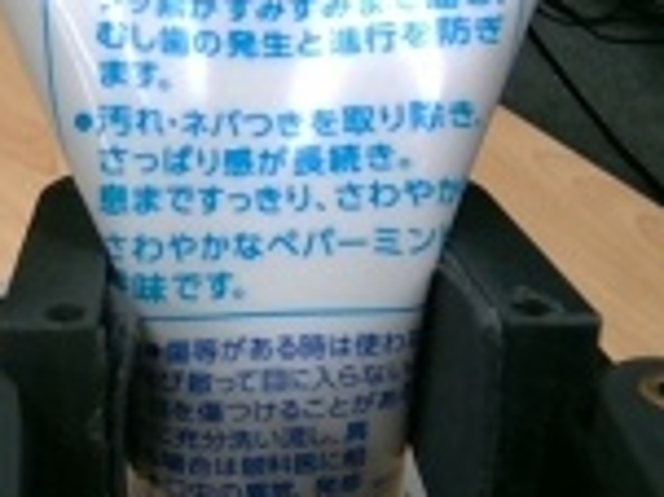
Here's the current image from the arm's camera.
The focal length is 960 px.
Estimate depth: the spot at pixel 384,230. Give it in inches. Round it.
Estimated at 3in.
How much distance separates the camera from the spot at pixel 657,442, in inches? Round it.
3in, roughly.
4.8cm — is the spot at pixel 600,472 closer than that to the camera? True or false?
False
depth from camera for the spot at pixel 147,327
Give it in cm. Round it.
Somewhere near 8cm.
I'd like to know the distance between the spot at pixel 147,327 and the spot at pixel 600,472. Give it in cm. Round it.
Just about 4cm.
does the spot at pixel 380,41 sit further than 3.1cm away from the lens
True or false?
True
